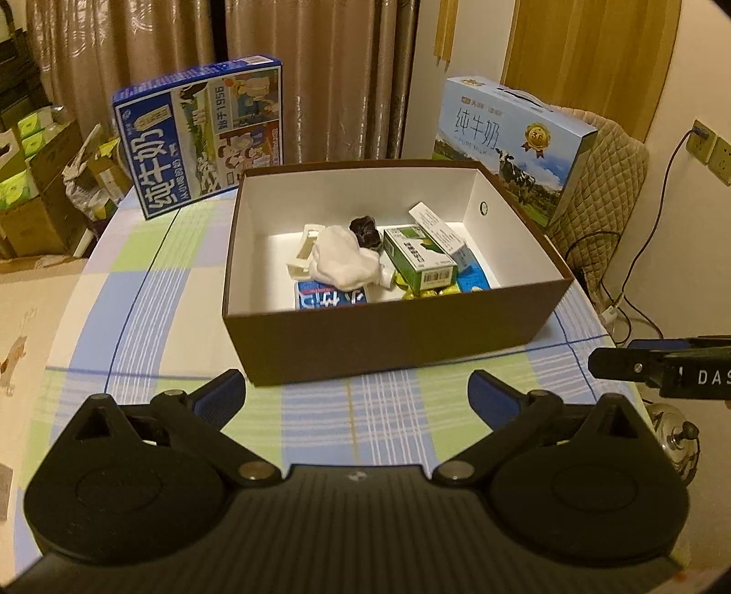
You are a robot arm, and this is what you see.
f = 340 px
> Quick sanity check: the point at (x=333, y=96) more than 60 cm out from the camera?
yes
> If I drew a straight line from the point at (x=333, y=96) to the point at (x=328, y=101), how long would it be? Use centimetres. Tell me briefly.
That's roughly 4 cm.
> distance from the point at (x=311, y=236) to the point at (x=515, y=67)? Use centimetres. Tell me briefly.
54 cm or so.
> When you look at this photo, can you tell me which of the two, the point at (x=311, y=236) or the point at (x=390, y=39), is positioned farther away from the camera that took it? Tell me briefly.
The farther one is the point at (x=390, y=39).
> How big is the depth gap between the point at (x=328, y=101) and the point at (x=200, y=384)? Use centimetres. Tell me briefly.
104 cm more distance.
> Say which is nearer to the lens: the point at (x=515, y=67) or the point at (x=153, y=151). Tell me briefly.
Should be the point at (x=153, y=151).
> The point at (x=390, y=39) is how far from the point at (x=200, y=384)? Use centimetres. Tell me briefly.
Around 134 cm.
